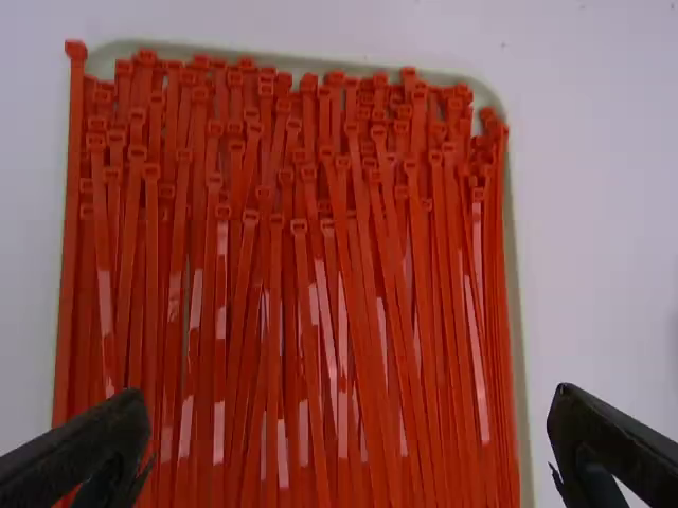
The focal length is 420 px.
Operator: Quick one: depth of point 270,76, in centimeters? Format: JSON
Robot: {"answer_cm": 24.3}
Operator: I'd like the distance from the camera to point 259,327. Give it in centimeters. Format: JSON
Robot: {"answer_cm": 22.5}
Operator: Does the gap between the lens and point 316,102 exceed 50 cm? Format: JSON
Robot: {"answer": false}
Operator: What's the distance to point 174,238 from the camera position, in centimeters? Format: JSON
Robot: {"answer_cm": 21.8}
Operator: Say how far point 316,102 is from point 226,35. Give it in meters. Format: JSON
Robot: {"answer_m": 0.068}
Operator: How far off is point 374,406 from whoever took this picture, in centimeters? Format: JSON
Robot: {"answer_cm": 23.3}
